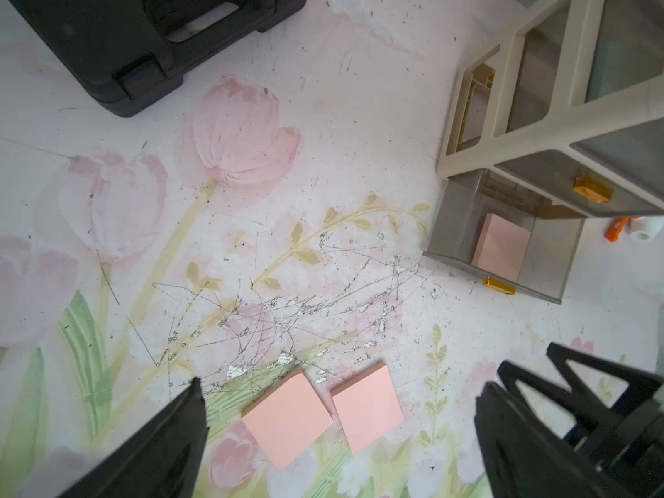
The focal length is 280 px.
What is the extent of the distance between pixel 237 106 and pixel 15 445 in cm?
35.4

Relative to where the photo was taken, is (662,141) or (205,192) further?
(205,192)

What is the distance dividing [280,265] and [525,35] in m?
0.36

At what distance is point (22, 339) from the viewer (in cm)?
25.7

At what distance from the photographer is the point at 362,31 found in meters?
0.34

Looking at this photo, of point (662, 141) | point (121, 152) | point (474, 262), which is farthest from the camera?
point (474, 262)

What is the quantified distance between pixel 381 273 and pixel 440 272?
91mm

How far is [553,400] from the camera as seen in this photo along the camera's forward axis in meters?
0.20

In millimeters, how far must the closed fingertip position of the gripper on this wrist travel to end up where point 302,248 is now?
238

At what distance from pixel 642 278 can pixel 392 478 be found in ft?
1.95

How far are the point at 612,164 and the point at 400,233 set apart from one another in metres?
0.21

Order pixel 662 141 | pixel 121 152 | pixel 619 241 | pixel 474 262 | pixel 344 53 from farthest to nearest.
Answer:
pixel 619 241 → pixel 474 262 → pixel 344 53 → pixel 121 152 → pixel 662 141

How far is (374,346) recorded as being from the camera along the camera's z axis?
1.173ft

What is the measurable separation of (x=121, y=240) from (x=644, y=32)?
462 millimetres

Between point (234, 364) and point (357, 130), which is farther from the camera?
point (357, 130)

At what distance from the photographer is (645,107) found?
0.17m

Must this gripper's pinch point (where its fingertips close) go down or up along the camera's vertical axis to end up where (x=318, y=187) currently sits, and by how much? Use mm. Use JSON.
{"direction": "up", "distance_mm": 117}

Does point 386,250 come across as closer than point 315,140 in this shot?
No

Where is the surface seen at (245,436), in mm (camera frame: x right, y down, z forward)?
(-94, 193, 315)

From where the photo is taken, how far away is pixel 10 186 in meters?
0.25

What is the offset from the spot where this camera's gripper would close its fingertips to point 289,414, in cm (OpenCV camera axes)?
(-5.1, 12.5, 22.2)

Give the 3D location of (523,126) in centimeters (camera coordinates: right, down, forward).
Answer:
(19.7, -11.8, 27.7)

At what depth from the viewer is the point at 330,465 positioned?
1.134 ft

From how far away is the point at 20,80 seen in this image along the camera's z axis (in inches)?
9.76

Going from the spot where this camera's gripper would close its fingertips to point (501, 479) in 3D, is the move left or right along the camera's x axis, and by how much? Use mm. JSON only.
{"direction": "right", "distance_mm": 47}

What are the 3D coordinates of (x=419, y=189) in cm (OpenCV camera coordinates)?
(11.7, -7.5, 36.9)

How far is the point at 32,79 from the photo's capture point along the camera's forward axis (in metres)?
0.25
